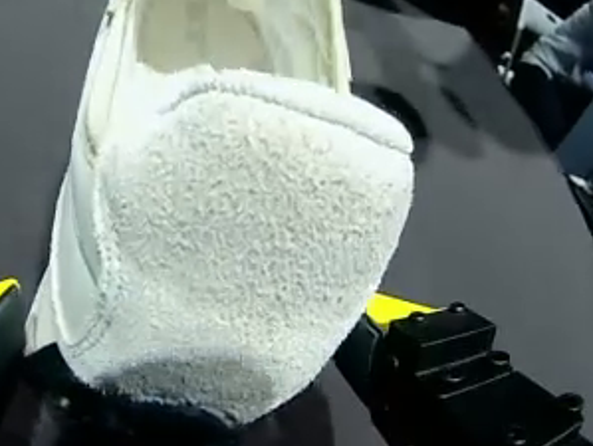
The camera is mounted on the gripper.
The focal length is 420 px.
How much distance separates the camera from the spot at (530, 248)? Tell me briefly.
Answer:
Close to 27.3 centimetres.
Say how far the spot at (369, 46) is from the spot at (447, 335). Tell me briefly.
Answer:
Straight line: 33.2 centimetres.
quick q: the spot at (447, 335) under 6 centimetres from the cam? (yes/no)
Answer:
no
Need to know if the spot at (532, 60) is further from the camera than the spot at (369, 46). (yes/no)
Answer:
yes
Work out how far the spot at (58, 161) is from the camera's viewpoint. Tell me briefly.
Answer:
The camera is 16.8 centimetres from the spot at (58, 161).
please estimate depth for the spot at (532, 256)
Tell me briefly.
Answer:
Maybe 26.8 centimetres.
what depth is the spot at (334, 159) at
Tell me briefly.
Answer:
Its depth is about 6.4 centimetres.
Checking: how far is the spot at (58, 161) from the spot at (532, 60)? Tell me briefly.
Answer:
165.1 centimetres or so.
